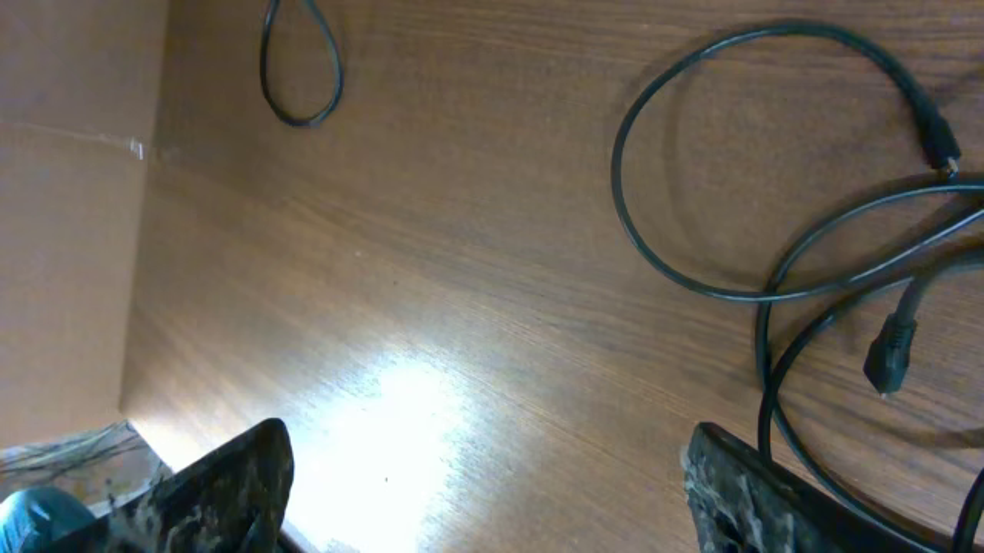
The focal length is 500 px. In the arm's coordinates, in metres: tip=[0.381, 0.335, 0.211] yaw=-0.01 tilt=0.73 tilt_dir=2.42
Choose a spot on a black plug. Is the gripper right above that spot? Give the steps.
Black plug: pixel (886, 361)
Going straight down, the gripper lands at: (709, 345)
Gap right in the image: about 0.078 m
Gap up in the image: about -0.001 m
Image right, in the arm's axes = (cos(yaw), sin(yaw)) = (cos(-0.01), sin(-0.01)) = (1.000, -0.010)
Image up, in the arm's axes = (-sin(yaw), cos(yaw)) = (0.010, 1.000)
Move = gap right * image right + gap up * image up = 0.078 * (1.000, -0.010) + (-0.001) * (0.010, 1.000) = (0.078, -0.002) m
New position = tip + move = (0.381, 0.335) + (0.078, -0.002) = (0.459, 0.333) m
Length of the move = sqrt(0.078^2 + (-0.002)^2) = 0.078 m
Lined up (within 0.02 m)? 0.078 >= 0.02, so no
